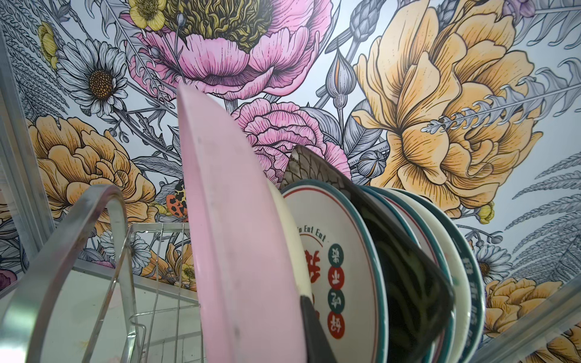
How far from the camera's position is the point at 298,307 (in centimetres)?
6.8

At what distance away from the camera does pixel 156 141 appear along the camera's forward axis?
0.39m

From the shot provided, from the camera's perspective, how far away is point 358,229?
0.473 ft

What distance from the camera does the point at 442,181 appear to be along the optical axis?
383mm

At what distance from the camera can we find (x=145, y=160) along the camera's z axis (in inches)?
16.17

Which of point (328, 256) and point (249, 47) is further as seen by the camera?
point (249, 47)

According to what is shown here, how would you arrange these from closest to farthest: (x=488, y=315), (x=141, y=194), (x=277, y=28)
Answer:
(x=277, y=28) < (x=141, y=194) < (x=488, y=315)

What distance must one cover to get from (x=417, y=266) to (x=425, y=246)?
7.6cm

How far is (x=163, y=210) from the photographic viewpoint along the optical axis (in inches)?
18.08

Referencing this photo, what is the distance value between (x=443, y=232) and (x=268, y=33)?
335mm

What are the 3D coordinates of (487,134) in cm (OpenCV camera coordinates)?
(34.3, -9.2, 34.4)

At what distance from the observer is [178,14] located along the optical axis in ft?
1.01

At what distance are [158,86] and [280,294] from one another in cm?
41.2

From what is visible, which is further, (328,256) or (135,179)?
(135,179)

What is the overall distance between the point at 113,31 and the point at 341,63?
36.4 centimetres

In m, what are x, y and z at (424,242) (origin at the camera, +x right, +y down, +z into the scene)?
(0.118, 0.039, 0.171)

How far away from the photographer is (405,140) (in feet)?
1.18
